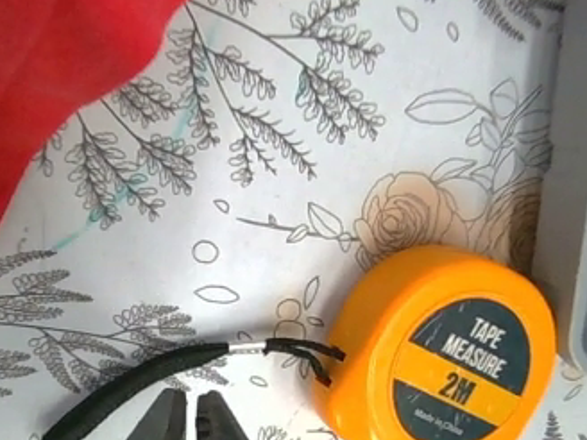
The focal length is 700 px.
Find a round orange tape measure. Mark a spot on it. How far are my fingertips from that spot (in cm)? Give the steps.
Where the fingertips would meet: pixel (186, 405), depth ≈ 14.9 cm
Round orange tape measure: pixel (444, 335), depth ≈ 17.1 cm
Forward = object depth - fingertip depth = 17.1 - 14.9 = 2.2 cm
Right of the fingertips ≈ 6.3 cm
Down from the fingertips ≈ -1.5 cm
Straight-line distance = √(forward² + right² + down²) = √(2.2² + 6.3² + (-1.5)²) = 6.8 cm
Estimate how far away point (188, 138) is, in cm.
16.1
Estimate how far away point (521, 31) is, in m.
0.176
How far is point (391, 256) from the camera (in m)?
0.180
